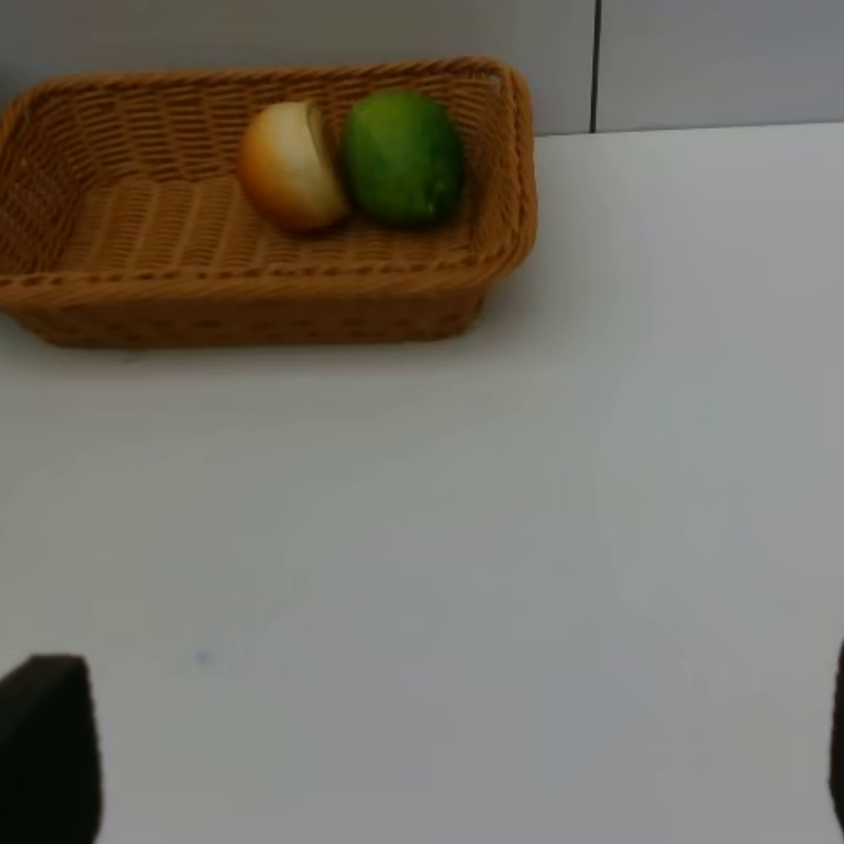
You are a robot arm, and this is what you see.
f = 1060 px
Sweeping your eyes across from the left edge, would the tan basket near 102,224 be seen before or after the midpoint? before
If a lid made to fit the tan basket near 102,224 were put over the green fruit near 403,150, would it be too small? no
